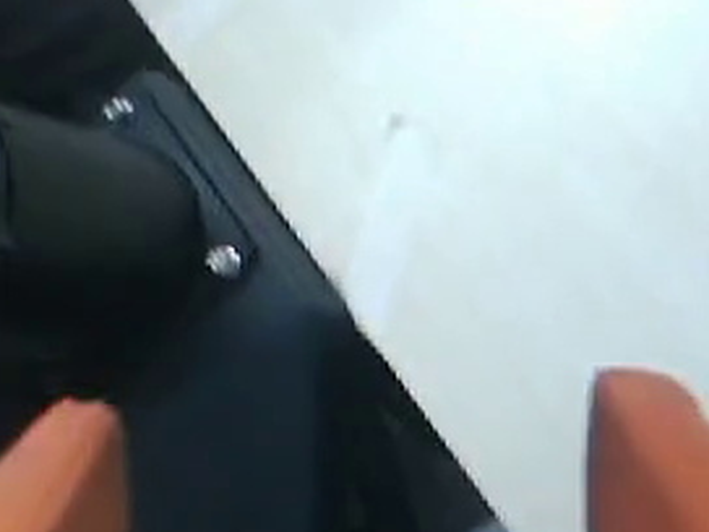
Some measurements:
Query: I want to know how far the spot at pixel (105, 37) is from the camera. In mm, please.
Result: About 467mm from the camera.
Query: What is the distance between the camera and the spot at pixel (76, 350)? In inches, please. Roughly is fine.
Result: About 15in.
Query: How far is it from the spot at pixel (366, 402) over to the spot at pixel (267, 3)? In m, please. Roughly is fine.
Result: Looks like 0.14m.
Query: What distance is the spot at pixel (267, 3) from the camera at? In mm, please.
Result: That's 430mm.
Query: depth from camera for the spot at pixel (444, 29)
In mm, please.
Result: That's 394mm.
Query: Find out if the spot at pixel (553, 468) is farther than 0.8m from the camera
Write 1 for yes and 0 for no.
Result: 0
